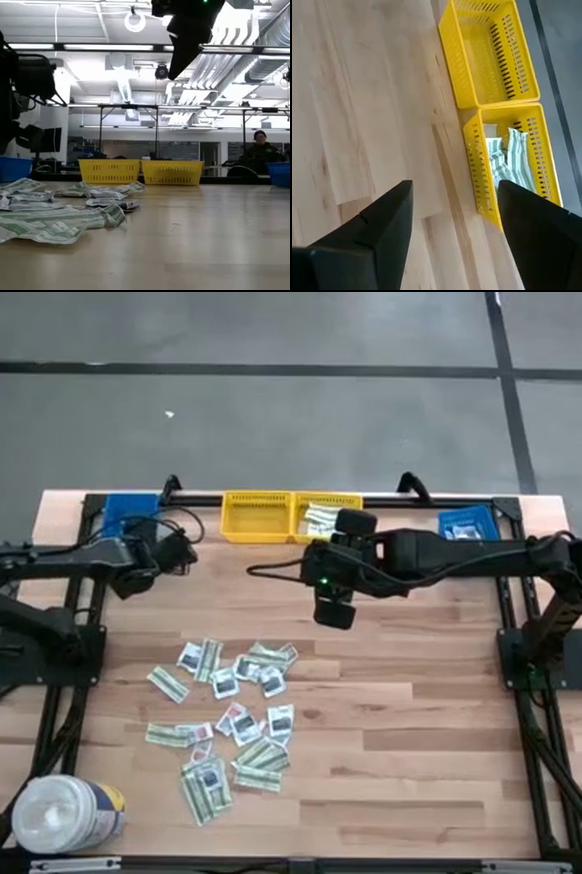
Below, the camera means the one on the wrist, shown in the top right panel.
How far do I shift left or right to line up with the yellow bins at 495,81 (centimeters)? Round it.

right by 9 centimeters

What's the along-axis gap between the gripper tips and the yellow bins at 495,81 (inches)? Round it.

13 inches

